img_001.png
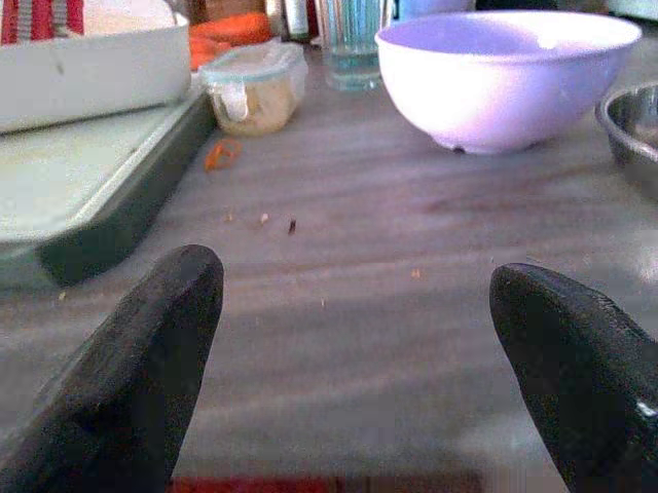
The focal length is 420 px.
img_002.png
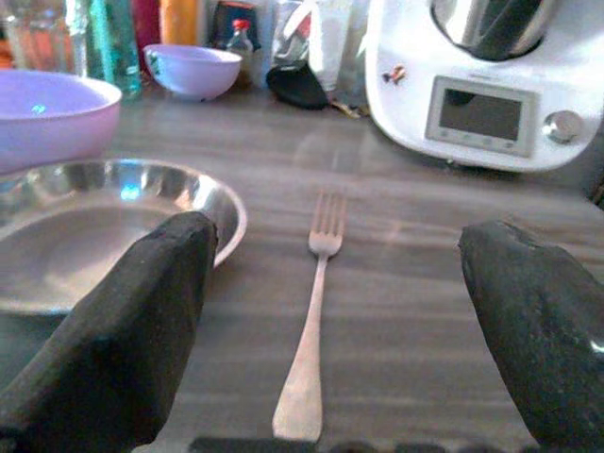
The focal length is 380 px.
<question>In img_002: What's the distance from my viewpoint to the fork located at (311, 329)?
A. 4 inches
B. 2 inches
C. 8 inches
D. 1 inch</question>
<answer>C</answer>
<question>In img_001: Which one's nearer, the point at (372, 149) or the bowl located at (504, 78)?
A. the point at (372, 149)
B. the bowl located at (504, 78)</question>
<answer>B</answer>
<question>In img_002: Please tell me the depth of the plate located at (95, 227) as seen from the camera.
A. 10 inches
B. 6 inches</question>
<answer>A</answer>
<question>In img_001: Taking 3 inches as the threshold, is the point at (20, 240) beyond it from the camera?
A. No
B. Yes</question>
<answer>B</answer>
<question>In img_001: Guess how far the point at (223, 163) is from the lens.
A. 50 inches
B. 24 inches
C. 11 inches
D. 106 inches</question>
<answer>C</answer>
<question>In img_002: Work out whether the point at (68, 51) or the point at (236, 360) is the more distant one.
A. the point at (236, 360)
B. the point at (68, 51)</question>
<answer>B</answer>
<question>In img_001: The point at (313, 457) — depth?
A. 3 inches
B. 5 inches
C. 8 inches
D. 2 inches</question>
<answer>B</answer>
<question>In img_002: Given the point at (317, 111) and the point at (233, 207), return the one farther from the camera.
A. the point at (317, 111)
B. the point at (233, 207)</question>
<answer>A</answer>
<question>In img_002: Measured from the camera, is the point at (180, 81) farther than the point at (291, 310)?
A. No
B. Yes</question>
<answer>B</answer>
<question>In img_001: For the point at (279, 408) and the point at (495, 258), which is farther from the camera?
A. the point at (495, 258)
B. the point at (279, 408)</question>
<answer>A</answer>
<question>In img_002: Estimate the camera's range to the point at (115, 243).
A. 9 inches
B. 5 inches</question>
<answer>A</answer>
